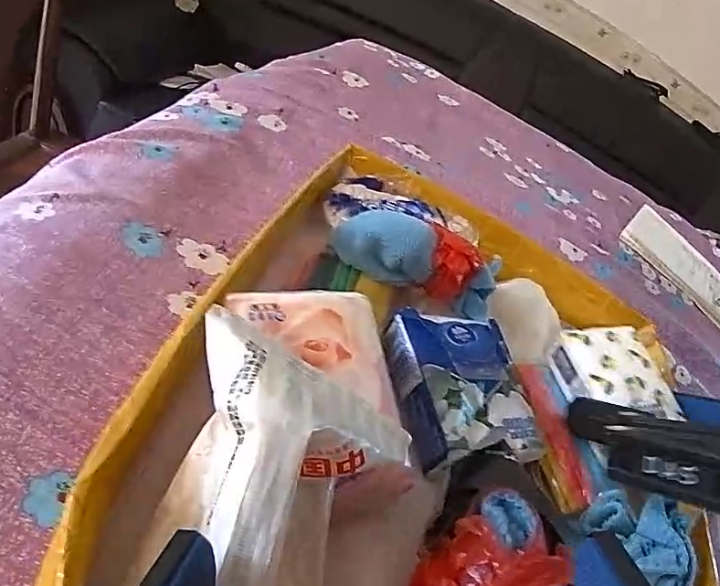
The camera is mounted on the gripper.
From the camera's viewpoint, the farther of the surface at <592, 133> and the surface at <184, 303> is the surface at <592, 133>.
From the camera, the surface at <402, 392> is more distant than the surface at <352, 349> by 4 cm.
The distance from the camera to the surface at <318, 30> is 147 cm.
The z-distance from the camera to the surface at <354, 87> is 54 cm.
The depth of the surface at <375, 21> is 146 cm.
